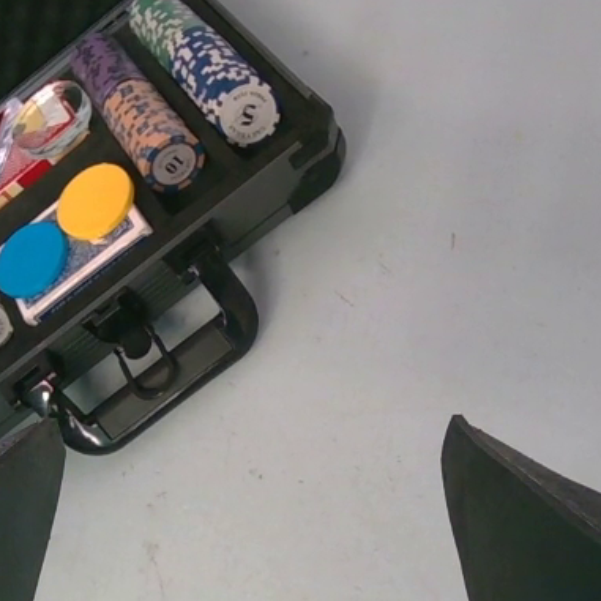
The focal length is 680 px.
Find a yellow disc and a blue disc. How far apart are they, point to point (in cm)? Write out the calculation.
Yellow disc: pixel (95, 201), depth ≈ 40.1 cm
Blue disc: pixel (30, 261), depth ≈ 40.3 cm
Offset in the image plane ≈ 5.2 cm
Depth offset = 40.3 - 40.1 = 0.2 cm
Straight-line distance = sqrt(offset in the image plane^2 + depth offset^2) = sqrt(5.2^2 + 0.2^2) = 5.2 cm
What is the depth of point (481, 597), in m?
0.12
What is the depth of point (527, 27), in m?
0.41
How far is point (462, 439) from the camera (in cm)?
13.6
